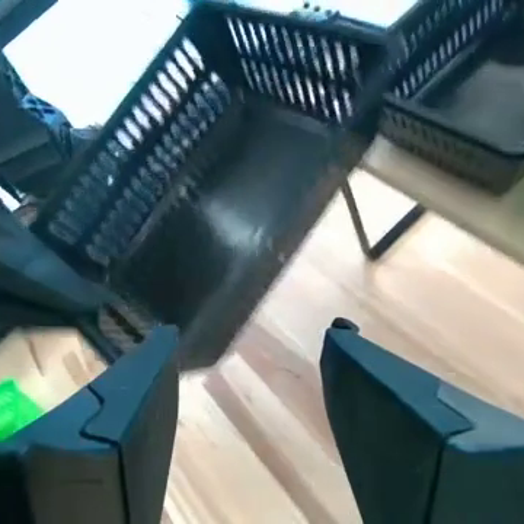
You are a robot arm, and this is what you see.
What is the projected distance from the fingertips to the black basket at <511, 58> along the approach direction? Reply in plain English. Close to 23 cm.
Advance the TCP 60 cm along its approach direction: would it remain short of the thin black shelf leg at <371, 249>? nope
Estimate how far the black basket at <511, 58> sits to the left or right of the gripper tips. Reply in plain English. Approximately 19 cm right.
